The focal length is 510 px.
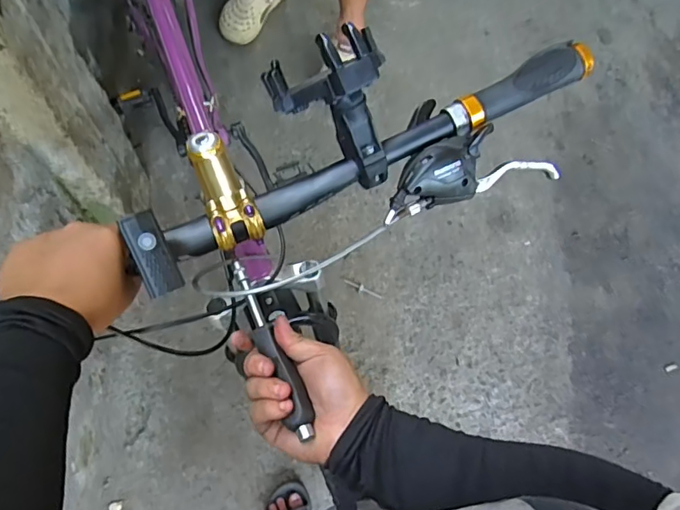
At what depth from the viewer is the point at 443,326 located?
1368 millimetres

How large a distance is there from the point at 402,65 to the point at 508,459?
5.012 ft

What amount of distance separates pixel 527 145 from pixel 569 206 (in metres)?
0.232

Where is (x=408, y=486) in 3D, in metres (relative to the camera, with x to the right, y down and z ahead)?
(0.047, 0.157, 0.347)

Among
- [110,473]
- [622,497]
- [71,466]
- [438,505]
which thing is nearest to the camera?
[622,497]

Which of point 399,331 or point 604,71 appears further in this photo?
point 604,71

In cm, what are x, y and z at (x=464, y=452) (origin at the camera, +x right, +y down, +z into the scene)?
(8.6, 13.6, 35.3)

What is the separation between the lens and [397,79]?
164.0 centimetres

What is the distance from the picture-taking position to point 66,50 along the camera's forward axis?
35.60 inches

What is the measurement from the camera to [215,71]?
5.225 feet

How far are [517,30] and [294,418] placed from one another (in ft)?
5.816

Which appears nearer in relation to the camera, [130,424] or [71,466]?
[71,466]

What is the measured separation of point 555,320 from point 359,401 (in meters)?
1.155

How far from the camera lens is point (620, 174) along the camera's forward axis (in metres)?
1.565

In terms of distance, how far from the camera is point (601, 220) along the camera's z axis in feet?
4.927

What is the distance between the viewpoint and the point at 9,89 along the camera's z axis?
2.535 feet

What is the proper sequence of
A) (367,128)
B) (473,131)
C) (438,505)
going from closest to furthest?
(438,505), (367,128), (473,131)

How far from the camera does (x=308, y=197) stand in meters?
0.441

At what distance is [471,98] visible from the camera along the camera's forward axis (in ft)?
1.480

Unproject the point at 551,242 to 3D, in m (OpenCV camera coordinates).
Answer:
(0.602, -0.036, 1.458)

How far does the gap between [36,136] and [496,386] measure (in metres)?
1.165

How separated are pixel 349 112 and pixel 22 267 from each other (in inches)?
10.43

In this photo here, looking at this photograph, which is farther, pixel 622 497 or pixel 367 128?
pixel 367 128
